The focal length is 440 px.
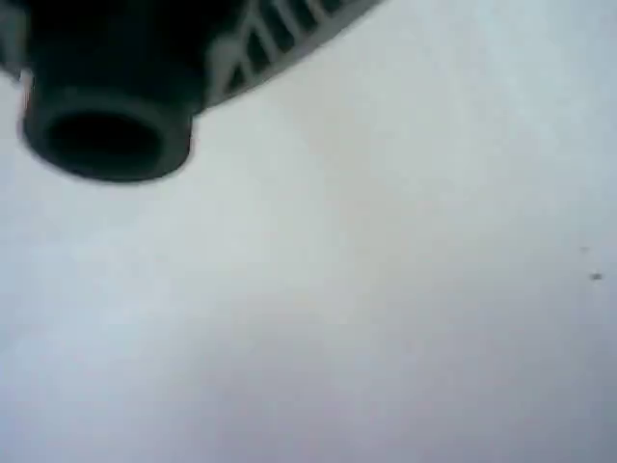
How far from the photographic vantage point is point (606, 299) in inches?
8.08

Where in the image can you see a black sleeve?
(107,134)

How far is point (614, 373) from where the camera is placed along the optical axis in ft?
0.715

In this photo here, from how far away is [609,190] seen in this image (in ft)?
0.620

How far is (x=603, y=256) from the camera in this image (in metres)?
0.199

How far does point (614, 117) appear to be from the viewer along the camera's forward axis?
0.179m

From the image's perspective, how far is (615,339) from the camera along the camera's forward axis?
21.1 cm
